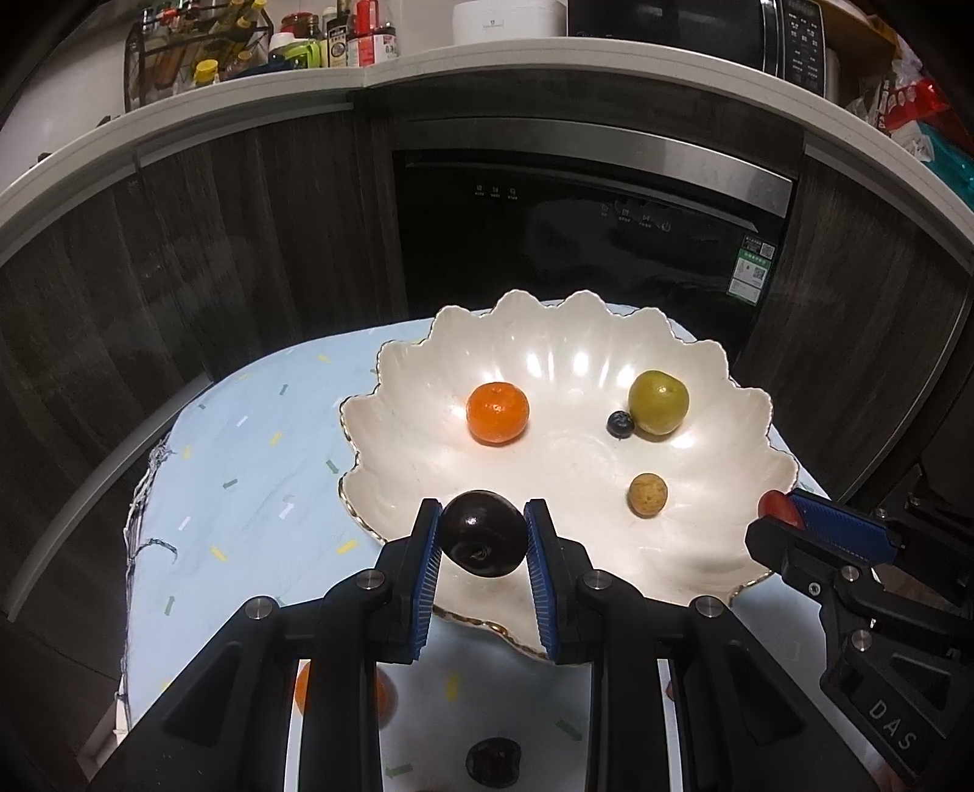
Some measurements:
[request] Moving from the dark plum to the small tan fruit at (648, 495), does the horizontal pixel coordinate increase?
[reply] yes
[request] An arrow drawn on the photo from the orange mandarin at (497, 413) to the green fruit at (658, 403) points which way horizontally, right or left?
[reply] right
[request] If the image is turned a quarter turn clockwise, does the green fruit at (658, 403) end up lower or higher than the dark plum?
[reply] lower
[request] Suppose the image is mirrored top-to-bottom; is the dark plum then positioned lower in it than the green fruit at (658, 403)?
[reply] no
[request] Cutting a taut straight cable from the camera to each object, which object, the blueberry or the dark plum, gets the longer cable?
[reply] the blueberry
